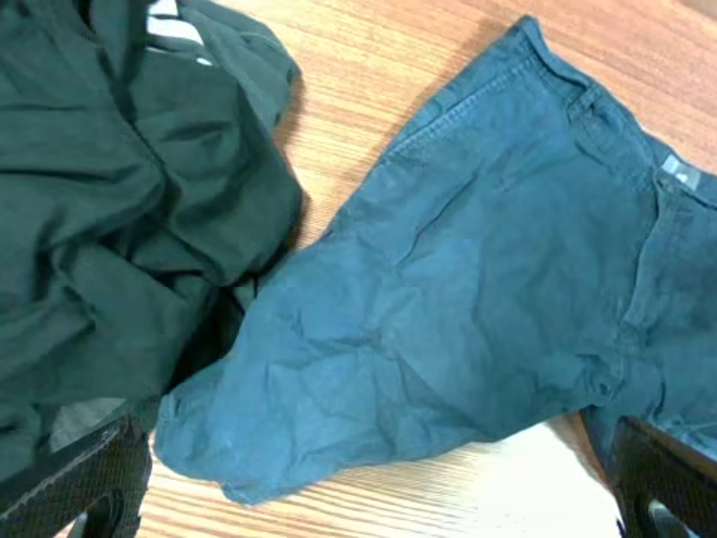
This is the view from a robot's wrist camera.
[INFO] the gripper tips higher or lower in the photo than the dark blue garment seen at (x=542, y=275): lower
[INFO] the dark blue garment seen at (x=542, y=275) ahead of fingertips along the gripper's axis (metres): 0.270
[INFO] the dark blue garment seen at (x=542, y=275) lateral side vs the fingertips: right
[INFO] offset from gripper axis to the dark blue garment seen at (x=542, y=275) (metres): right by 0.125, down by 0.099
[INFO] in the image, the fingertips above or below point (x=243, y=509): above
